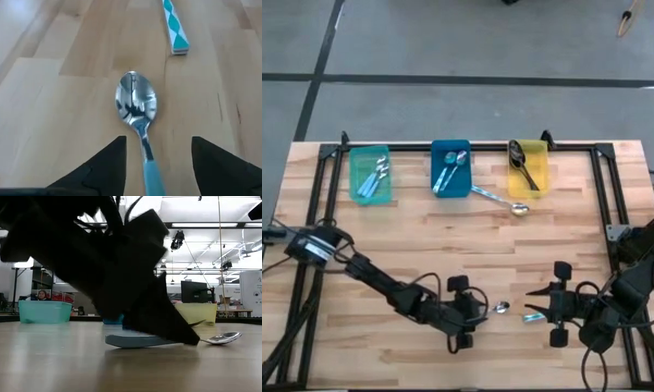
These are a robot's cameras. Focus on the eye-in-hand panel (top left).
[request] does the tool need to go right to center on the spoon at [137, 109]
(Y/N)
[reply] N
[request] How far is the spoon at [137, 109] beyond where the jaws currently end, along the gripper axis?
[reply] Approx. 3.8 cm.
